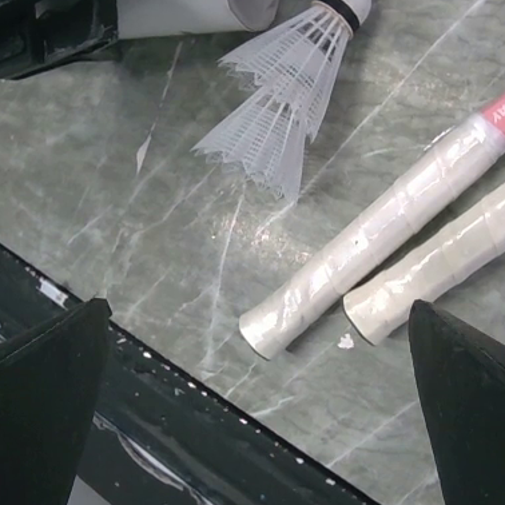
The black rail seen at 241,465 sits 20.9 centimeters from the gripper's fingertips.
The distance between the lens and the white feather shuttlecock seen at 286,78 is 28.1 centimeters.
For the fingers to line up with the white feather shuttlecock seen at 286,78, the hand should shift 1.0 centimeters right.
